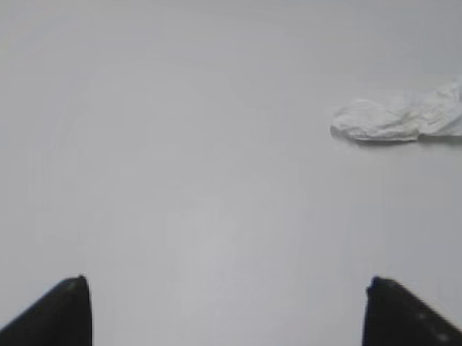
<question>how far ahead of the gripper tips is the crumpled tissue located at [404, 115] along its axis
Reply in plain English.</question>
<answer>27.0 centimeters from the fingertips.</answer>
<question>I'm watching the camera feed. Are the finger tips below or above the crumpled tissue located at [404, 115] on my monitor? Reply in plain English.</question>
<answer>In the photo, the finger tips are below the crumpled tissue located at [404, 115].</answer>
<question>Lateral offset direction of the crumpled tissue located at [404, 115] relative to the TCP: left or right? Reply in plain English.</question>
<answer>right</answer>
